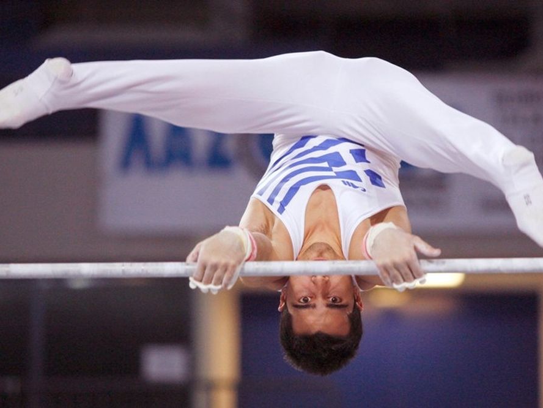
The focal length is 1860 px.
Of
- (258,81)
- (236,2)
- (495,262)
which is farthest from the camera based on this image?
(236,2)

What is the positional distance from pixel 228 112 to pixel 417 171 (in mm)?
6206

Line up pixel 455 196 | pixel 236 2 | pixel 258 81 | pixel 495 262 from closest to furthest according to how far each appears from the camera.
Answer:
1. pixel 495 262
2. pixel 258 81
3. pixel 455 196
4. pixel 236 2

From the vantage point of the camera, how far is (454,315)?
14747 millimetres

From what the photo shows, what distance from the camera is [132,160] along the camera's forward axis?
40.2ft

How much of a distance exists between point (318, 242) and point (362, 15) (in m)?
10.6

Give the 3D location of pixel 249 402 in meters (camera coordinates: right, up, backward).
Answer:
(-0.16, -1.44, -13.54)

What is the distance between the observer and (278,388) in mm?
12562

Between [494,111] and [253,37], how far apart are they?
159 inches

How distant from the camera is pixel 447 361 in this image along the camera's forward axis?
14.6m

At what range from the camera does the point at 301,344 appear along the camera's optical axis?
18.8 ft

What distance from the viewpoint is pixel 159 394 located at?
1310 centimetres

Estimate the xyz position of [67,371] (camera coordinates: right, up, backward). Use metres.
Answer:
(-1.52, -1.25, -13.83)

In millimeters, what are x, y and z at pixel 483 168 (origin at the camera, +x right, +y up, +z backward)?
(596, 101, -5218)

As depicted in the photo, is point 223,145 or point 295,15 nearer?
point 223,145

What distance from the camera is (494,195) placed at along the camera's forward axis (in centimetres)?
1214

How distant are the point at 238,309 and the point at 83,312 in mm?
1321

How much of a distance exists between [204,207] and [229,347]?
2.32 m

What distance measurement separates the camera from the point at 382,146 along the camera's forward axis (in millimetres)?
6062

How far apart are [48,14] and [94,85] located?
32.4 ft

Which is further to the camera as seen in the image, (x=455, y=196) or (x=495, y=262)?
(x=455, y=196)

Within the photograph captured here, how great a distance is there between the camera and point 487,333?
1468 cm

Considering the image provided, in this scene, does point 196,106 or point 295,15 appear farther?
point 295,15
